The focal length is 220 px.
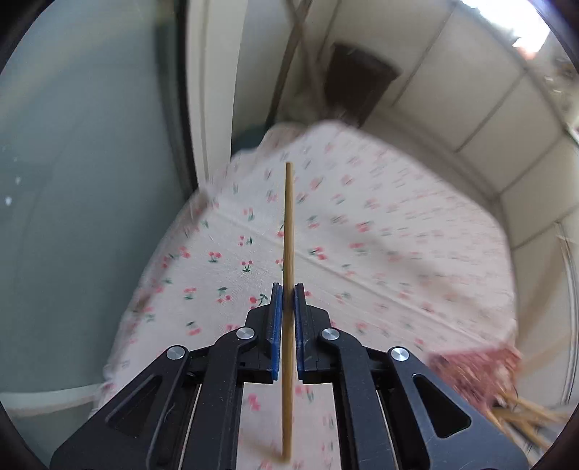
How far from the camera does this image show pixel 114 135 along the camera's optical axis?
101 mm

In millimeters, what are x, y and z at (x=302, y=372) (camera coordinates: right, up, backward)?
(4, -41, -58)

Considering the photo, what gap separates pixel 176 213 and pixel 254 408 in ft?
0.736

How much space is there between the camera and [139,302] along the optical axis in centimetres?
15.8

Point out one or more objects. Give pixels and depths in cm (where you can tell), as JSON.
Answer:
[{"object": "cloth", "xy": [380, 231], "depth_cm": 24.4}, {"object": "chopstick", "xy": [288, 224]}]

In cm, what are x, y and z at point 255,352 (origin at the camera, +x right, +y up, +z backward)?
(-1.1, -3.8, -6.6)

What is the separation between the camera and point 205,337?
16.1 cm

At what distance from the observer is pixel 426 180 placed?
1.027 ft

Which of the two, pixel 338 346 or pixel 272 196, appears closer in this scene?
pixel 338 346

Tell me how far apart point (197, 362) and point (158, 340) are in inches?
5.02

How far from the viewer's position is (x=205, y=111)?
0.163 m

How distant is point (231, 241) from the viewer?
0.204 m

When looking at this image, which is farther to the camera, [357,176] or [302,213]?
[357,176]

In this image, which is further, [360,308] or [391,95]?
[391,95]

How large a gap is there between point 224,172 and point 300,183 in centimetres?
9.7

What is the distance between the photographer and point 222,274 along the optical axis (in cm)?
18.8

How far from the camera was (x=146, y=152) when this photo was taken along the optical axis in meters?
0.143

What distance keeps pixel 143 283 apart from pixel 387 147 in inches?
15.16
